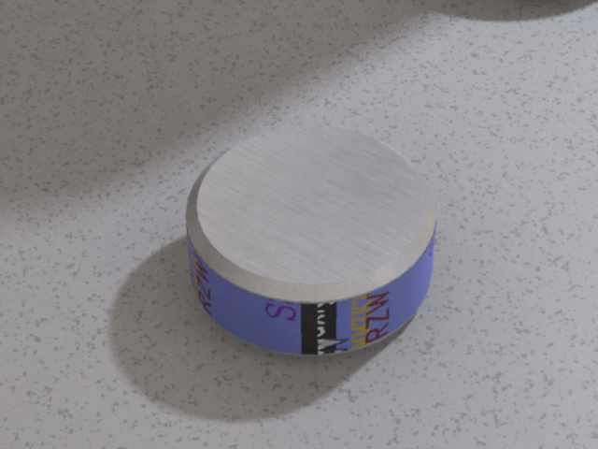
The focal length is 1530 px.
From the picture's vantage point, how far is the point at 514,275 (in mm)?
541

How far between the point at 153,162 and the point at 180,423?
0.126 metres

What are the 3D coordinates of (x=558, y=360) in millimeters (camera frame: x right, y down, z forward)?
(87, 45, 513)

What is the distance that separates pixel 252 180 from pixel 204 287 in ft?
0.135

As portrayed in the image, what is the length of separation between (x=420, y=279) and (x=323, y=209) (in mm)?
40

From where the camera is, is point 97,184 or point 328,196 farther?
point 97,184

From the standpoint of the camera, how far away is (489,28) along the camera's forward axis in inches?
25.27

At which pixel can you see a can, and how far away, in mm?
(311, 240), 505 mm

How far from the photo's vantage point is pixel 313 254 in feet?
1.641

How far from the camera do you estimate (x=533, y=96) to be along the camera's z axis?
0.610 m

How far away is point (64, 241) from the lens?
55.5 centimetres

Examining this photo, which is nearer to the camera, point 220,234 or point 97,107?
point 220,234

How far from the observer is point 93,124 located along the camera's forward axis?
0.601 metres

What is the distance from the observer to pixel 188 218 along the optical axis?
0.518 m

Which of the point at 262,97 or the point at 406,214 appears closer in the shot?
the point at 406,214

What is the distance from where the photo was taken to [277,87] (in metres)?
0.616

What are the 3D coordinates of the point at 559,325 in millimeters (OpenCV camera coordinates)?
(89, 35, 524)

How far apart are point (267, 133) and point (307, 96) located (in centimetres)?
7.2
